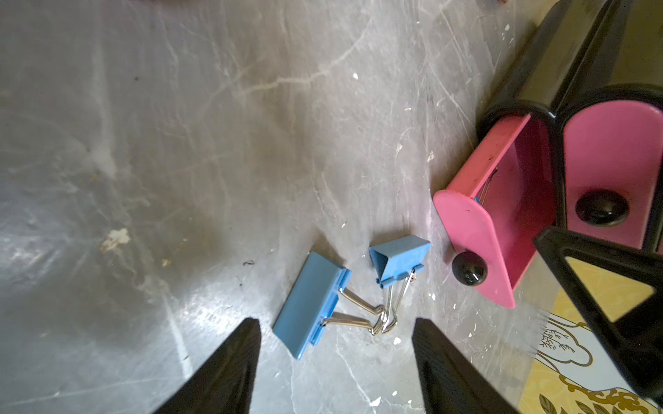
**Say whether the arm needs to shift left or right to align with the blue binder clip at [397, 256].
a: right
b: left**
a

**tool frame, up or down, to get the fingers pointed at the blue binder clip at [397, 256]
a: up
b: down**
b

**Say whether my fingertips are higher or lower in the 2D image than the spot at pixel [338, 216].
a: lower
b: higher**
a

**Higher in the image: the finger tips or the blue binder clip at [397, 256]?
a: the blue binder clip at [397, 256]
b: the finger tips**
a

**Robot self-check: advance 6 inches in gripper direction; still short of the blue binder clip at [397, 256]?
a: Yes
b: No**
b

